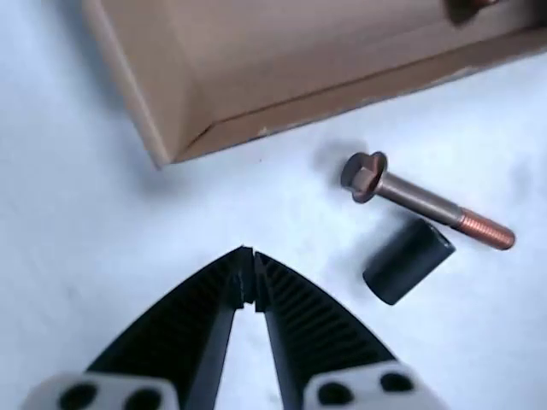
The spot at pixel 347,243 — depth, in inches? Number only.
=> 7
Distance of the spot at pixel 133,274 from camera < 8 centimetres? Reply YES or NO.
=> NO
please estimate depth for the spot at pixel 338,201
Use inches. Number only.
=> 6
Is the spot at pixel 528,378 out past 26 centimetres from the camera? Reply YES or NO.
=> NO
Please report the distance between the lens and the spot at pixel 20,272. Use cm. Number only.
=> 17
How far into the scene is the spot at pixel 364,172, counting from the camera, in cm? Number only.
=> 14
